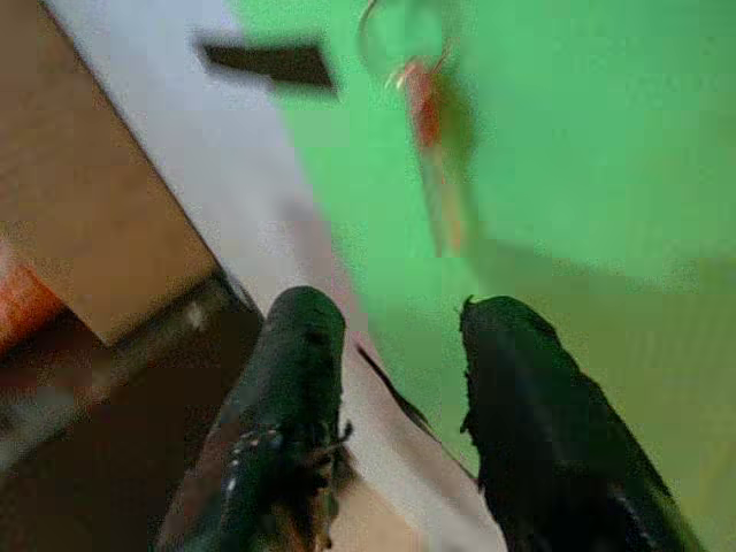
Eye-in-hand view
viewer distance to the point at x=623, y=137	2.9 in
the point at x=665, y=320 range from camera	3.5 in
measured depth of the point at x=547, y=131	3.3 in
the point at x=462, y=62 camera range	3.5 in
the point at x=668, y=340 distance to camera	3.6 in
farther one between the point at x=64, y=408 and the point at x=303, y=60	the point at x=64, y=408
